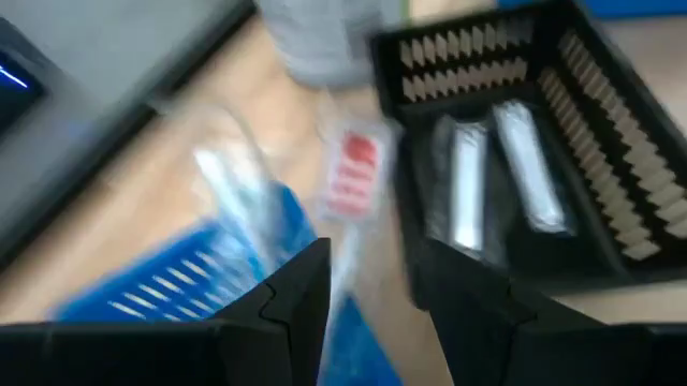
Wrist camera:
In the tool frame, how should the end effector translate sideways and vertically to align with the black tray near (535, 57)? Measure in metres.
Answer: right: 0.10 m, up: 0.06 m
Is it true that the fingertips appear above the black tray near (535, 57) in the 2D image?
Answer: no
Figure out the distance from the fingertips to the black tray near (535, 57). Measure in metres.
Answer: 0.17 m
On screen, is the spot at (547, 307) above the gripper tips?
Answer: no
